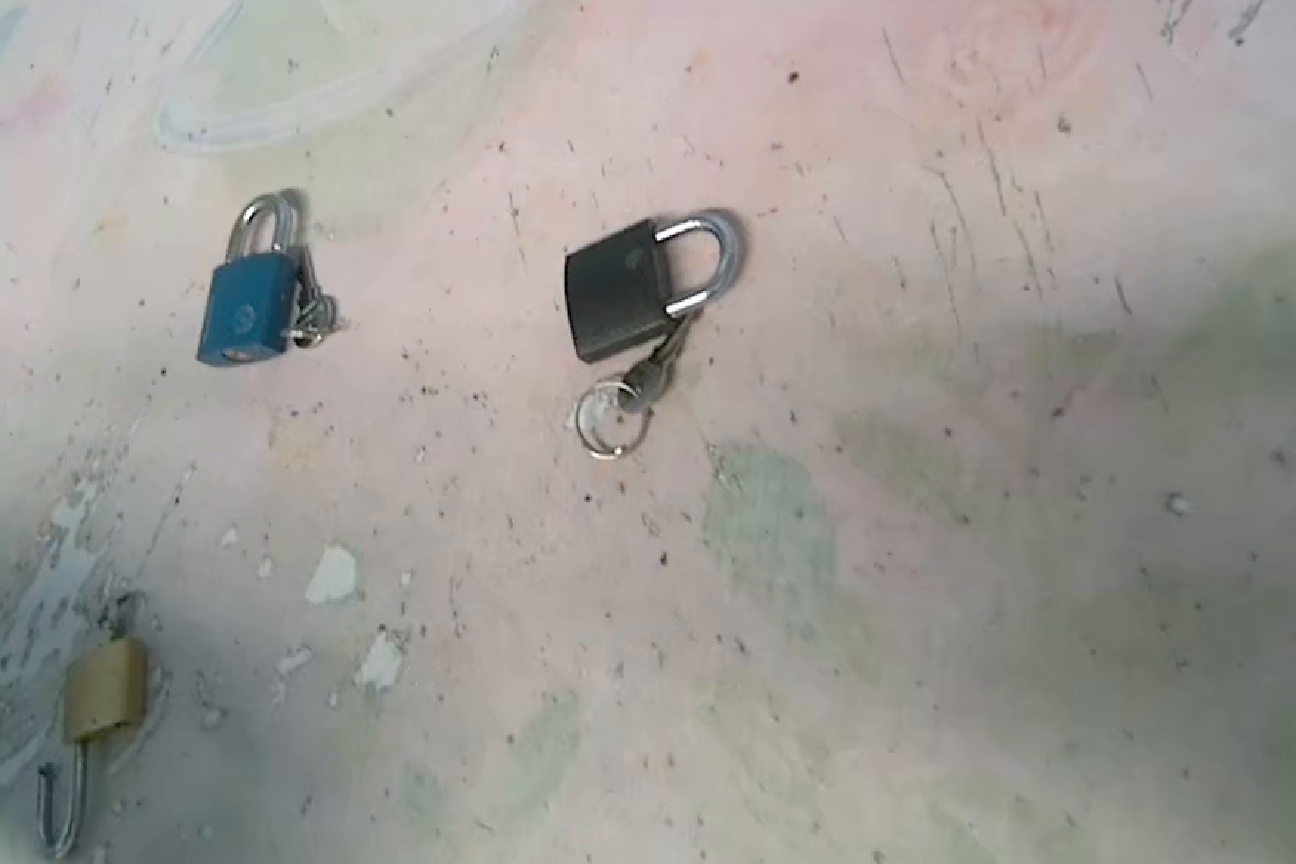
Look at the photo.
Operator: If I want to set a napkin beside the blue padlock at (272, 309) on the side away from the black padlock at (626, 309), which side of the blue padlock at (272, 309) is that in the image, right or left?
Robot: Left
Operator: If the blue padlock at (272, 309) and the black padlock at (626, 309) swapped places, would the blue padlock at (272, 309) end up farther left in the picture?
Robot: No
